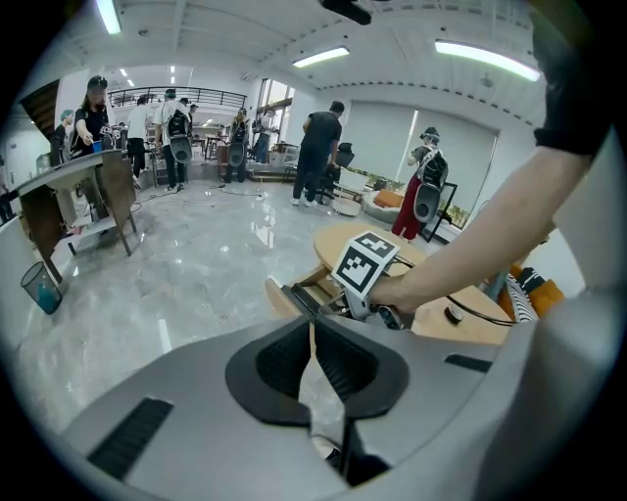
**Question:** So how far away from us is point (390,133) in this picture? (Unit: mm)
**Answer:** 2621

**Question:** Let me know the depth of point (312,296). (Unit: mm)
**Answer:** 350

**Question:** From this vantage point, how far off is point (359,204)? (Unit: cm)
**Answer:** 233.5

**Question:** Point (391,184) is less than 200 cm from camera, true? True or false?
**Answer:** false

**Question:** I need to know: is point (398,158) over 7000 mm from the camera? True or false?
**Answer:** false

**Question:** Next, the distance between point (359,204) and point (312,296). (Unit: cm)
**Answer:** 228.1

